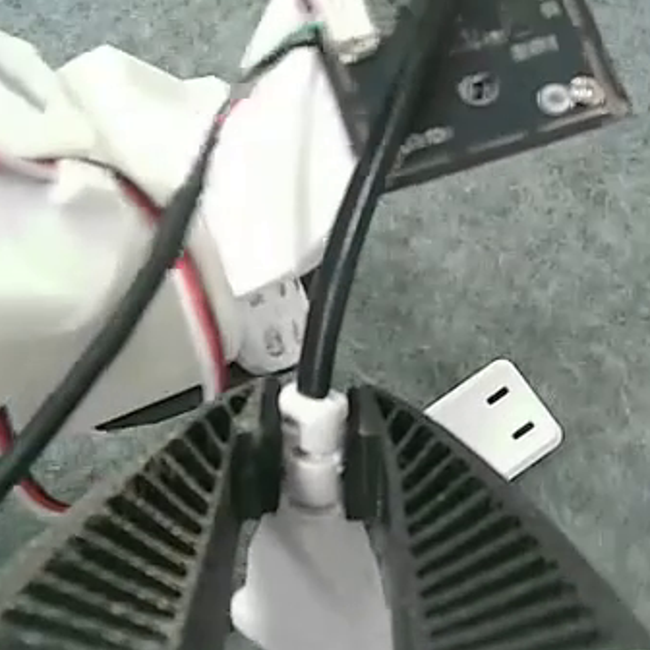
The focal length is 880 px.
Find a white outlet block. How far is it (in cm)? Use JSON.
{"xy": [494, 416], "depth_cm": 27.7}
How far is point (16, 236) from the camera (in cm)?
13.0
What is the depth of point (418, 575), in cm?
9.3
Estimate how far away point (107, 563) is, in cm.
9.2
